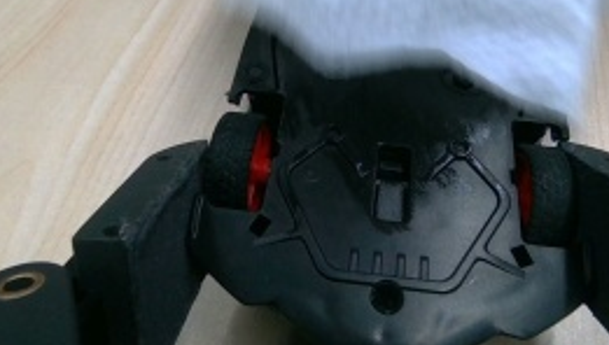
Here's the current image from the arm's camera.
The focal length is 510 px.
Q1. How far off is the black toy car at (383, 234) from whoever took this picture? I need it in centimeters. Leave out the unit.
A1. 7.7

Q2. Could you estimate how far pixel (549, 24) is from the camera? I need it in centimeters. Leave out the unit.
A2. 8.2

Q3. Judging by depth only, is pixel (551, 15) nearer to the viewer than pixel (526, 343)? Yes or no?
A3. yes

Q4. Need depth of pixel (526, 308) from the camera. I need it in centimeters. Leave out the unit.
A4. 7.4

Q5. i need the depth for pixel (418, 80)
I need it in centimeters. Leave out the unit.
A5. 8.7

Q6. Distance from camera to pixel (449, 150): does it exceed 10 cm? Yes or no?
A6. no

